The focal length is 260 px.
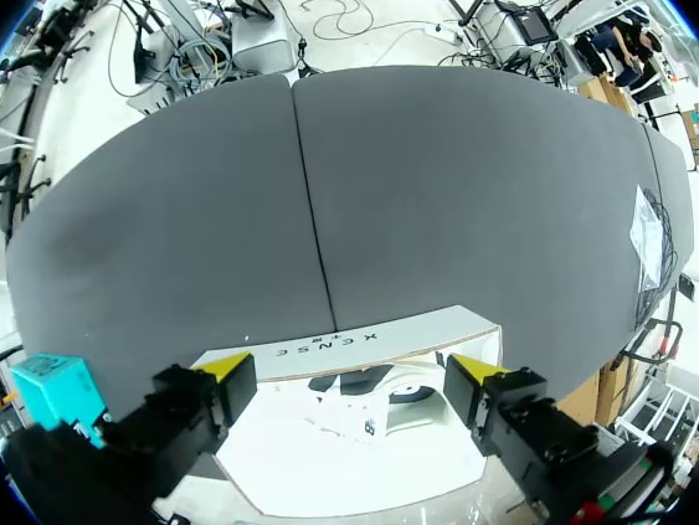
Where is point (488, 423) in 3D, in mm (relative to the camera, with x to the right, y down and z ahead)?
(42, 49, 60)

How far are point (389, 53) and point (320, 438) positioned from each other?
151.6 centimetres

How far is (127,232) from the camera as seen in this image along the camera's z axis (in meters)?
0.30

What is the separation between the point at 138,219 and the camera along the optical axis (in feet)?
1.00

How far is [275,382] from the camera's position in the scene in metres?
0.23

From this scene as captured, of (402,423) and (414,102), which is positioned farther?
(414,102)

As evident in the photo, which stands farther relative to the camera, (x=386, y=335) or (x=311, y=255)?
(x=311, y=255)

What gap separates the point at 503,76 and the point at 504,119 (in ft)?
0.34

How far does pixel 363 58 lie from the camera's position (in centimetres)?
102.1

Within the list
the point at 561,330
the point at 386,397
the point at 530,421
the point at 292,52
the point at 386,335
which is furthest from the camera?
the point at 292,52

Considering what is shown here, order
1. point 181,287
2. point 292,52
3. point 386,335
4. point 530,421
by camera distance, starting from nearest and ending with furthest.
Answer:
point 530,421 → point 386,335 → point 181,287 → point 292,52

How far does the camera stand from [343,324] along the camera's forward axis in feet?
1.11

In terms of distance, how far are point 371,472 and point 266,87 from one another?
2.106ft

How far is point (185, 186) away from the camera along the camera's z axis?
308mm

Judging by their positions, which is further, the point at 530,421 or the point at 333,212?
the point at 333,212

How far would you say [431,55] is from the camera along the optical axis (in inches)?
40.59

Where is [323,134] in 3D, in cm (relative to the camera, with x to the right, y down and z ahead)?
(-3.4, -16.9, 31.5)

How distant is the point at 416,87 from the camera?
0.32m

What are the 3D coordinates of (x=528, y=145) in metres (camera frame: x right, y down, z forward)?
(0.302, -0.198, 0.334)

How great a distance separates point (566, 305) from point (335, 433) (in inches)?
17.97

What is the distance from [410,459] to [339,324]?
0.29 metres

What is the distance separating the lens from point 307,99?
30.9 centimetres

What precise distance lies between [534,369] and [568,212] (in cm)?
29.6
